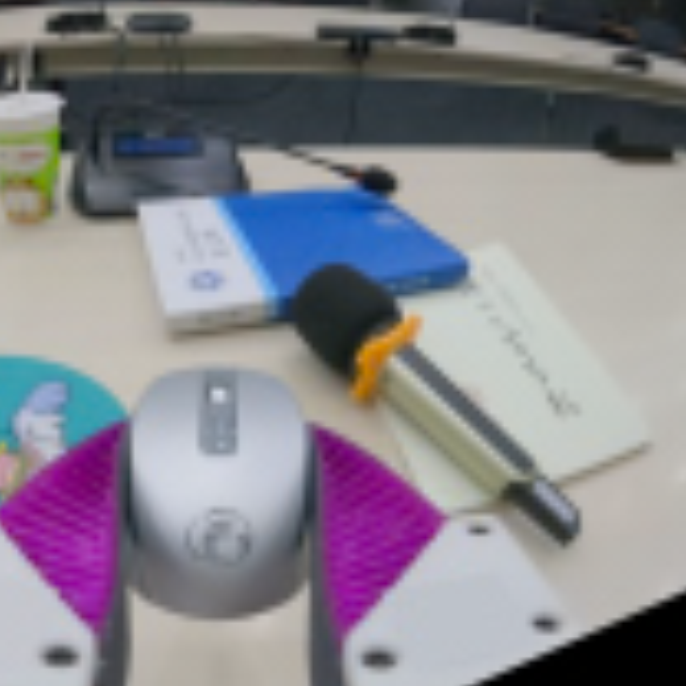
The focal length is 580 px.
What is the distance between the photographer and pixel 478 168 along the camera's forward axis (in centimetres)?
86.6

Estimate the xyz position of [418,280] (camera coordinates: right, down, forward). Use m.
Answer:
(0.071, -0.055, 0.530)

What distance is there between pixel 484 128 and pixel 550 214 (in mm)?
2648

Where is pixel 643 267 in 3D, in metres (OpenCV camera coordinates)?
(0.396, -0.074, 0.673)

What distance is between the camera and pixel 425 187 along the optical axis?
0.773 metres

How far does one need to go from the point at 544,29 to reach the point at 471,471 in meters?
4.011

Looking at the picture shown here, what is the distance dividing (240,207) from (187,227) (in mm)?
73

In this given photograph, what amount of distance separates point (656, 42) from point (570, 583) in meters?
4.152

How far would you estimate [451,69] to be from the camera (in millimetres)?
1800

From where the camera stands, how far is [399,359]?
1.307 ft

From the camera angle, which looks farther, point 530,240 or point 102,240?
point 530,240

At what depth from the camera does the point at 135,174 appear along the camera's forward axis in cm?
60.3

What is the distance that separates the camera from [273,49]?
5.229ft

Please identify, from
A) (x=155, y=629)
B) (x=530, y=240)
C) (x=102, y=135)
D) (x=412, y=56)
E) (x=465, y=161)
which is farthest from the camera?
(x=412, y=56)

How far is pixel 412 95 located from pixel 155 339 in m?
3.038

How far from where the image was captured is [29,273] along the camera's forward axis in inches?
19.23

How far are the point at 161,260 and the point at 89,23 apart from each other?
1.396 m

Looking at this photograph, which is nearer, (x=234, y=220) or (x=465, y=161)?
(x=234, y=220)

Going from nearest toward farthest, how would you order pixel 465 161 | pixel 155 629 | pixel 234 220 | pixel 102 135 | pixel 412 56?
pixel 155 629 < pixel 234 220 < pixel 102 135 < pixel 465 161 < pixel 412 56

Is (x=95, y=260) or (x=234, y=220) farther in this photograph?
(x=234, y=220)

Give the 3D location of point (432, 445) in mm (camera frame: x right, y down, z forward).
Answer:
(64, 72, 398)

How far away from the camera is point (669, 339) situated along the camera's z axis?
0.550m

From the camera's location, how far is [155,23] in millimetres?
1466
